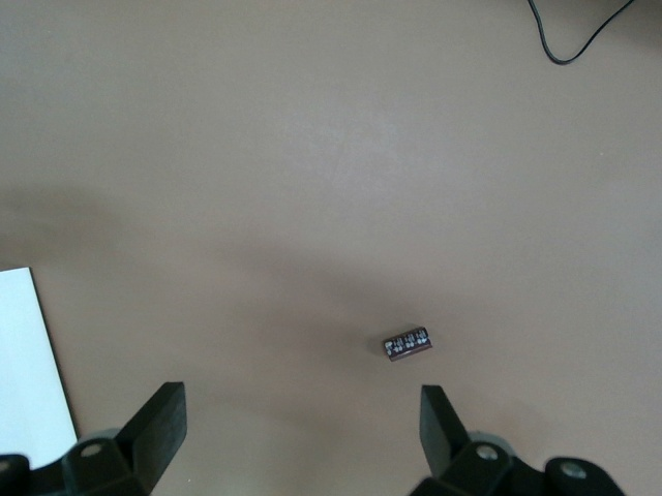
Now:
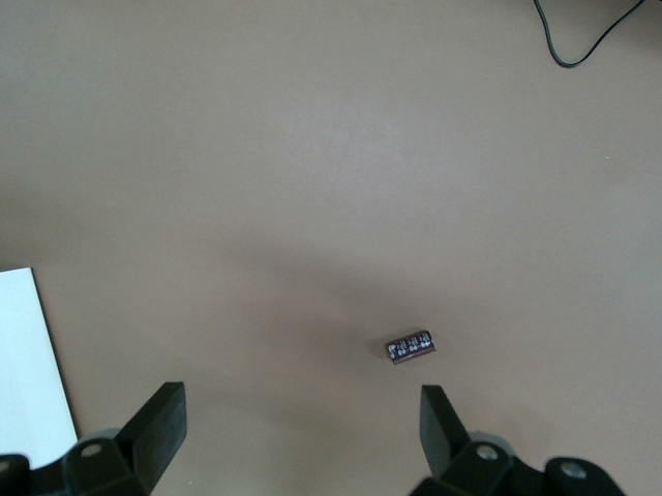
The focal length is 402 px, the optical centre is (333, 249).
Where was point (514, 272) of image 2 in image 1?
[510, 268]
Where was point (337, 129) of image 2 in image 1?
[333, 127]
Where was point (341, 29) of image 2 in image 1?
[336, 28]
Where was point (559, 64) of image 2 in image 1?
[552, 61]
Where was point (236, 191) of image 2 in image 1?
[232, 190]
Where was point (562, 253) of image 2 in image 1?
[557, 249]
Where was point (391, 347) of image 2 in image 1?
[388, 344]
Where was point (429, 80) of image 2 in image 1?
[424, 77]
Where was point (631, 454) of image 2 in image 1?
[628, 449]
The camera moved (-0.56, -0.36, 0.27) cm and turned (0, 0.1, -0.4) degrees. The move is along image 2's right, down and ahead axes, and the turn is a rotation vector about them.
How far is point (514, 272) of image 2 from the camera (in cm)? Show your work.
In image 1: (510, 268)
Lens distortion: small
Without the rotation = (510, 268) rotated by (0, -0.1, 0.4) degrees = (509, 269)
Disparity in x = 509 - 514 = -5 px, too small to triangulate
Depth: about 54.8 cm
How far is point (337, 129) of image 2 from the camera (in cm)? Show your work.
In image 1: (333, 127)
Lens distortion: small
Without the rotation = (333, 127) rotated by (0, -0.1, 0.4) degrees = (333, 127)
Disparity in x = 333 - 337 = -4 px, too small to triangulate
Depth: about 53.6 cm
